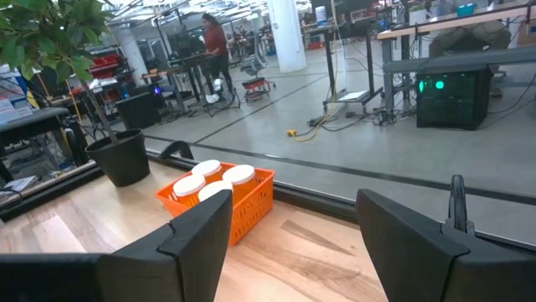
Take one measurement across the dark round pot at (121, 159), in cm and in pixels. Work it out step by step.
Real span ≈ 9.4 cm
Edge pixels: (115, 145), (130, 184)
Span in the image = √((130 − 115)² + (184 − 145)²) = 42 px
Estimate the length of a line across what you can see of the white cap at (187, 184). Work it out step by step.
Real span ≈ 4.7 cm
Edge pixels: (173, 190), (205, 179)
Span in the image = √((205 − 173)² + (190 − 179)²) = 34 px
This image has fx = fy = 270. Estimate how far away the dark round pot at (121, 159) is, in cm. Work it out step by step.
Distance from the camera = focal length × real span / span in the image = 270 × 9.4 / 42 = 60.4 cm
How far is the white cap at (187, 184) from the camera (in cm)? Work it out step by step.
Distance from the camera = focal length × real span / span in the image = 270 × 4.7 / 34 = 37.3 cm
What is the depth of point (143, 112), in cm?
471.3
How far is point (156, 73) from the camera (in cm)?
480.8
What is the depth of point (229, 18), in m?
4.932
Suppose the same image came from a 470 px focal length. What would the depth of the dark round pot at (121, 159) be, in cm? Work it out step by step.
Distance from the camera = focal length × real span / span in the image = 470 × 9.4 / 42 = 105.2 cm
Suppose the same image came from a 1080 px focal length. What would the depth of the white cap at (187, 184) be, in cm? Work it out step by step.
Distance from the camera = focal length × real span / span in the image = 1080 × 4.7 / 34 = 149.3 cm
